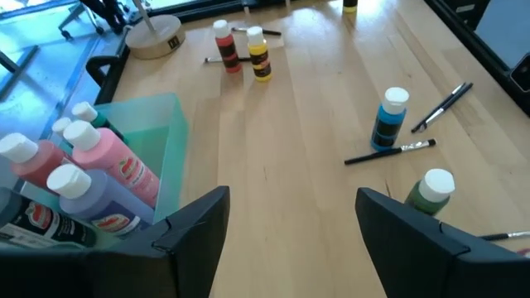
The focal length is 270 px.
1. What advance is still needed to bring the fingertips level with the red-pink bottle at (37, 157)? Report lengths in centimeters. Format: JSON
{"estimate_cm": 18.2}
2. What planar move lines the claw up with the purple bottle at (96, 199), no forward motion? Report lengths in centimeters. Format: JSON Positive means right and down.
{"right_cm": -17.6, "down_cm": 7.7}
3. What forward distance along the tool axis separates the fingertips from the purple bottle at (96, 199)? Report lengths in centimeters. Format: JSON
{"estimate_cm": 12.9}
